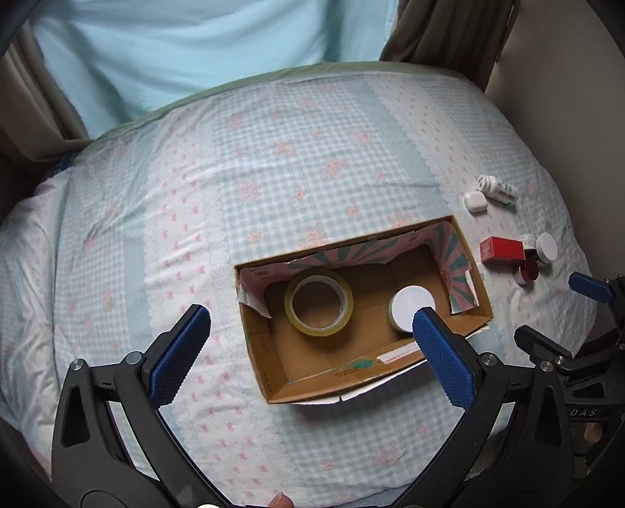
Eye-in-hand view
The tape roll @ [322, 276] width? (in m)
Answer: 0.09 metres
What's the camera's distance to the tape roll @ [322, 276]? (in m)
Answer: 0.34 metres
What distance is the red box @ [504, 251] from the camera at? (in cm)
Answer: 35 centimetres
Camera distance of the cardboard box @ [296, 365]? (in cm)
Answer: 32 centimetres
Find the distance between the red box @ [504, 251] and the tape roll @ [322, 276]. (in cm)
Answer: 35 centimetres
